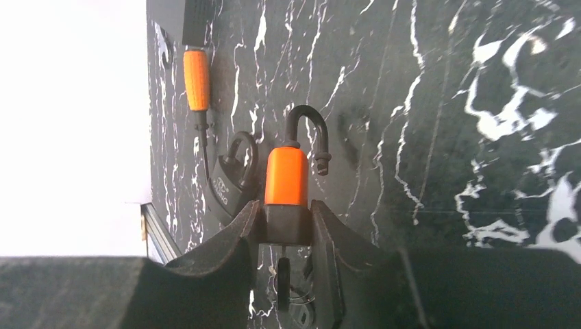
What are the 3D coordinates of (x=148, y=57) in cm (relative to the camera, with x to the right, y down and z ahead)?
(-25.8, -19.8, 53.3)

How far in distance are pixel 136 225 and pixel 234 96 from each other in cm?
54.5

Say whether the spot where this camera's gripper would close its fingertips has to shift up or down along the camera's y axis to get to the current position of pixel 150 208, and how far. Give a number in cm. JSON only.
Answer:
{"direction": "down", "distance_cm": 7.6}

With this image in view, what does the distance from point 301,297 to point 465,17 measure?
0.695 feet

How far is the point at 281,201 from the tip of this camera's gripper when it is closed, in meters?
0.025

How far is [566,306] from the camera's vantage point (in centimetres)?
3.0

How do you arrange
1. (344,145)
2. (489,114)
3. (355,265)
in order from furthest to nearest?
(344,145), (489,114), (355,265)

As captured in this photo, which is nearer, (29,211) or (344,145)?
(344,145)

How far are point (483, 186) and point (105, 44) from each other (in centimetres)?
63.0

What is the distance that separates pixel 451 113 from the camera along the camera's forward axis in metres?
0.133

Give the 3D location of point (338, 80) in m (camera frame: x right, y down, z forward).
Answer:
(0.029, -0.054, 0.184)

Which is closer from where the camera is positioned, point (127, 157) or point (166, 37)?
point (166, 37)

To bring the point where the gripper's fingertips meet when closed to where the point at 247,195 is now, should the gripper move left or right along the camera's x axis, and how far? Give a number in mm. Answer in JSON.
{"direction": "left", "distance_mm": 31}

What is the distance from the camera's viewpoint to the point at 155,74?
507mm

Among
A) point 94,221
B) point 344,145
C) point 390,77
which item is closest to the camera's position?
point 390,77

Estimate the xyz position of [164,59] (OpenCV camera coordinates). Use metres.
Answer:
(-0.189, -0.162, 0.443)

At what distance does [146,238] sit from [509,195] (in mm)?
760

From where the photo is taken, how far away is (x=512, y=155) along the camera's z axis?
0.382ft

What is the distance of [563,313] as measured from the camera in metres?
0.030

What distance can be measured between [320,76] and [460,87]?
0.293ft

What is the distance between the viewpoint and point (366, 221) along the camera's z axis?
0.178 metres

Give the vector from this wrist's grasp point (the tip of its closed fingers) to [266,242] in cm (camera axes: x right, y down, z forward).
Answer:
(-0.2, 1.3, -2.6)

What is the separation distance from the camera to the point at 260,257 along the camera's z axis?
0.284 m

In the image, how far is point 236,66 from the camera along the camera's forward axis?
0.922 feet

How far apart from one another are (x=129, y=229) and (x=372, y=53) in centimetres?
70.2

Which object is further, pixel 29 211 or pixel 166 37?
pixel 29 211

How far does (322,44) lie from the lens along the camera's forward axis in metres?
0.191
